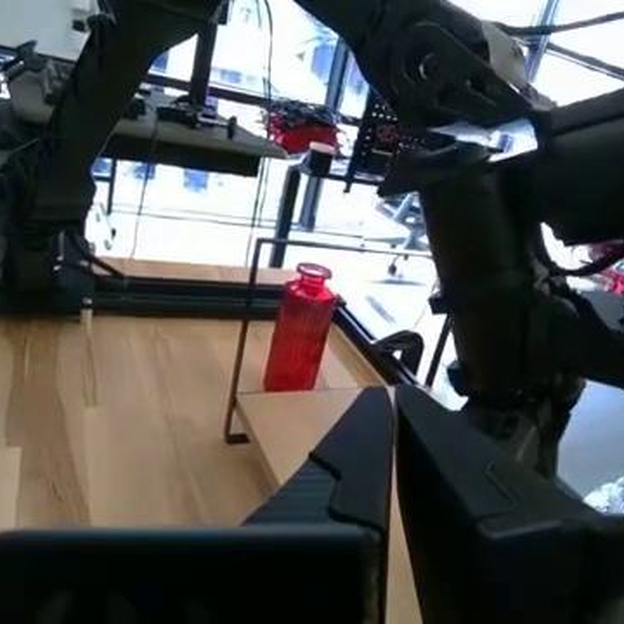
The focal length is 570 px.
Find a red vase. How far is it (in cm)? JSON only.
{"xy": [307, 305], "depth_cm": 53.2}
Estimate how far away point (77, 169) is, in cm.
51.7
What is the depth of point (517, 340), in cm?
28.4
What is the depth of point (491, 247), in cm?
27.5
